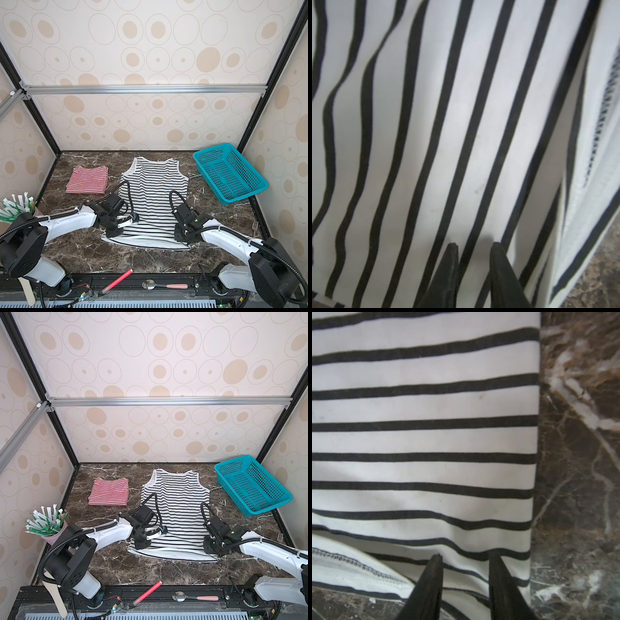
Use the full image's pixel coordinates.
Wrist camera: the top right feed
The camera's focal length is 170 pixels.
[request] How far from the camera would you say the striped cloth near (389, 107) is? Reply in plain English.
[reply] I'd estimate 9.6 cm.
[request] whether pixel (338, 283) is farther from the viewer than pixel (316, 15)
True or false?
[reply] True.
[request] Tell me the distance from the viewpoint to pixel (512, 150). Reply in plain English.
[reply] Roughly 9.0 cm.
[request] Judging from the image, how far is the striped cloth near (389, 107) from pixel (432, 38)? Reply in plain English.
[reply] It's about 4.0 cm.
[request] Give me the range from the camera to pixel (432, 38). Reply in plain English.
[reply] I'd say 8.4 cm.
